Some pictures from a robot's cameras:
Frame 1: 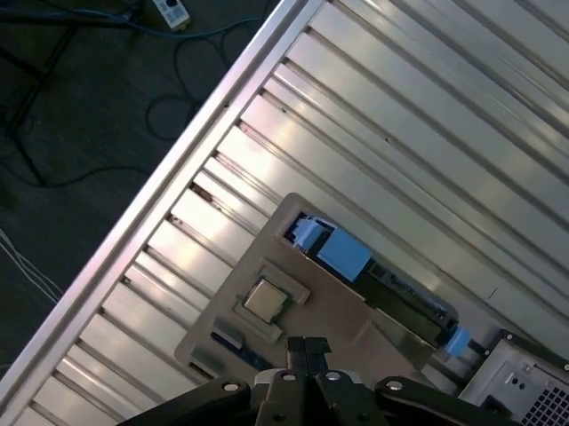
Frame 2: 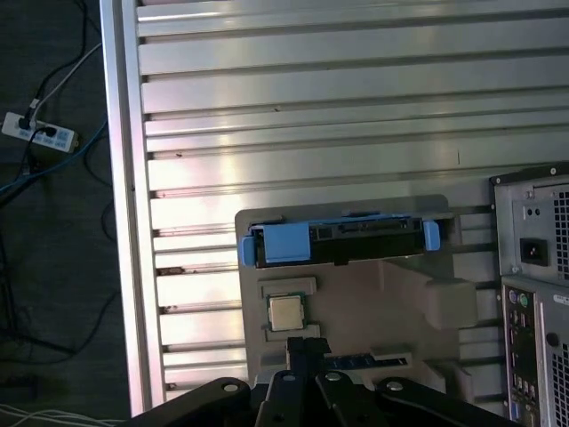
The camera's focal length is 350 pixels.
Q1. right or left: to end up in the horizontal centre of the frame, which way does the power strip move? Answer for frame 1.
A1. right

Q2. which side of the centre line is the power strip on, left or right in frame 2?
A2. left

